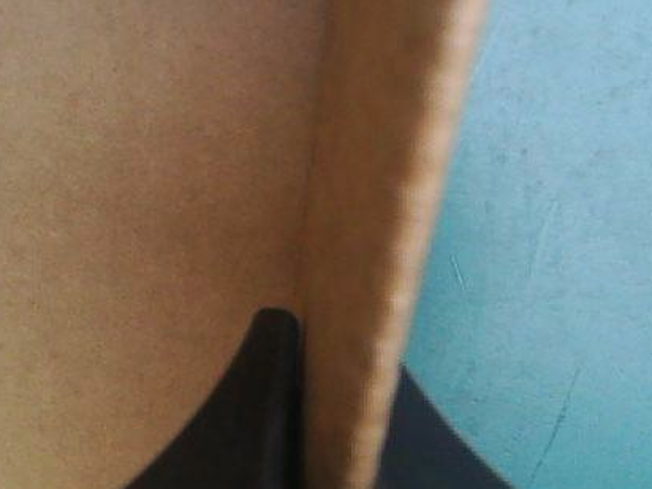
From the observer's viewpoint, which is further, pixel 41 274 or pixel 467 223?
pixel 467 223

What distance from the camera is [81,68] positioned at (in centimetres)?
16.2

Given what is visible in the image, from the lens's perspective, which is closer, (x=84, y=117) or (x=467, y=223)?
(x=84, y=117)

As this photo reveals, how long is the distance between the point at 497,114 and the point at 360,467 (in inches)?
7.14

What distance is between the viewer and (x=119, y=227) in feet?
0.567

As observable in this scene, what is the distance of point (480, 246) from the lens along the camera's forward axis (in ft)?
0.816

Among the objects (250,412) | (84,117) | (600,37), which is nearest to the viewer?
(250,412)

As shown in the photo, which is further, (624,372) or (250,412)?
(624,372)

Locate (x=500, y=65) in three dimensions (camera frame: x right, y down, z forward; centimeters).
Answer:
(5.5, -5.6, 24.1)

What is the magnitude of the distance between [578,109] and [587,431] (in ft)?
0.328

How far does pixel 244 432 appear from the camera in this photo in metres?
0.086

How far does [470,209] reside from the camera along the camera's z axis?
0.247 metres

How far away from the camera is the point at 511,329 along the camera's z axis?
251 millimetres

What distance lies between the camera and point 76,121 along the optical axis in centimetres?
16.6

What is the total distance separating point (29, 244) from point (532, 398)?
0.525 feet

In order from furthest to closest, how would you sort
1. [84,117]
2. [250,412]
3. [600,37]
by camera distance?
[600,37]
[84,117]
[250,412]

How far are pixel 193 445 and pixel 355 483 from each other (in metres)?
0.017

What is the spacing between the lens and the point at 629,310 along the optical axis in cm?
24.9

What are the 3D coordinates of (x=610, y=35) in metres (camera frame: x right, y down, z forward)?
(0.087, -0.064, 0.239)

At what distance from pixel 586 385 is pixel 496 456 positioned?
3.6 centimetres

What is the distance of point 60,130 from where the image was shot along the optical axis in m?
0.166

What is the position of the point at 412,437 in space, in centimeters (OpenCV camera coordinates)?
(0.9, 2.1, 8.7)

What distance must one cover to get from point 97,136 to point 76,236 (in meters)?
0.023
